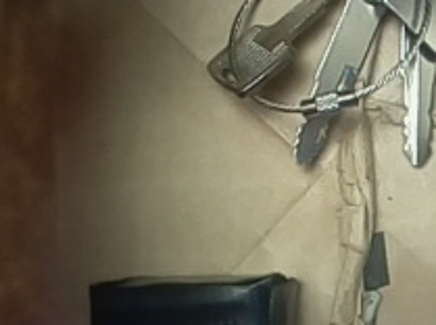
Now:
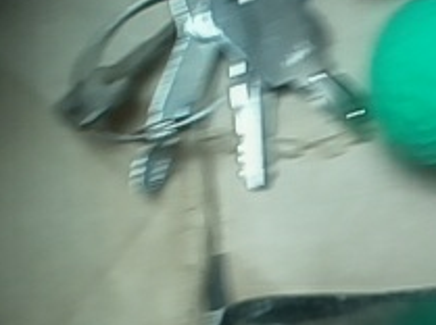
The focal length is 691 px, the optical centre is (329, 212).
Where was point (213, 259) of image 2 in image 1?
[372, 237]
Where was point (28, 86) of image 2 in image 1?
[179, 44]
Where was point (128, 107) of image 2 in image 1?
[287, 72]
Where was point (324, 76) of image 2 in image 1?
out of view
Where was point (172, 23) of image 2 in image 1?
out of view
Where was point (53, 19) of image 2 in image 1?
out of view
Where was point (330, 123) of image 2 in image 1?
out of view
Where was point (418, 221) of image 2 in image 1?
out of view
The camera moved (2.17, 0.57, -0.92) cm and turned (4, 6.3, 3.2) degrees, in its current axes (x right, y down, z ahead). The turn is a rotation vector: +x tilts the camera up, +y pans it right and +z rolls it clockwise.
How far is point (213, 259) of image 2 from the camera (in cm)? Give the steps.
Match in image 1: (372, 237)
Lens distortion: small
With the camera's turn undone = (372, 237) rotated by (-4, -6.3, -3.2) degrees = (299, 285)
Parallax in x = 299 - 213 = 86 px
Pixels from centre = 299 - 329 = -30 px
Depth = (focal length * move right - pixels from centre * move ahead) / parallax = (691 * 2.17 - (-30) * (-0.92)) / 86 = (1499.47 - 27.6) / 86 = 1471.87 / 86 = 17.1 cm
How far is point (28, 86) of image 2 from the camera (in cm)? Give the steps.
Match in image 1: (179, 44)
Lens distortion: too large to triangulate
Depth: about 18.8 cm
